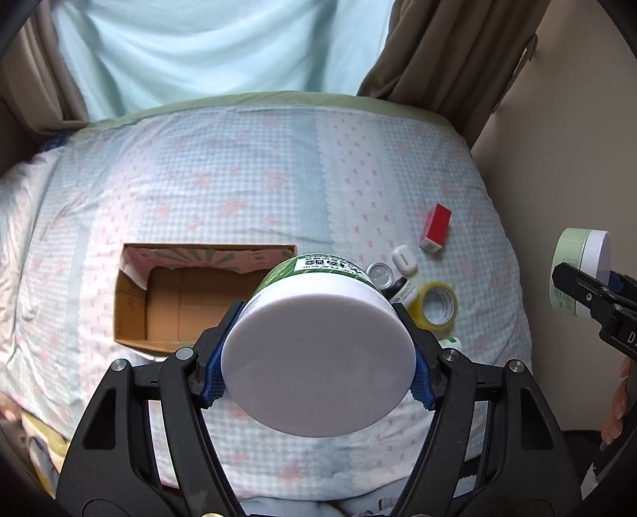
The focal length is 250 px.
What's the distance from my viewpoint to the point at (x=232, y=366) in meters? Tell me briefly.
The depth is 0.071 m.
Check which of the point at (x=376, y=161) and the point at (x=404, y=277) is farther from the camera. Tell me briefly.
Looks like the point at (x=376, y=161).
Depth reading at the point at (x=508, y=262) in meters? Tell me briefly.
0.526 m.
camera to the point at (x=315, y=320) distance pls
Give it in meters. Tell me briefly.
About 0.070 m from the camera.
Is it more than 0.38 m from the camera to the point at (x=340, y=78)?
Yes.
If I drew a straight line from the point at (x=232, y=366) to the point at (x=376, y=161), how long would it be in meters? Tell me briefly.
It comes to 0.601 m.
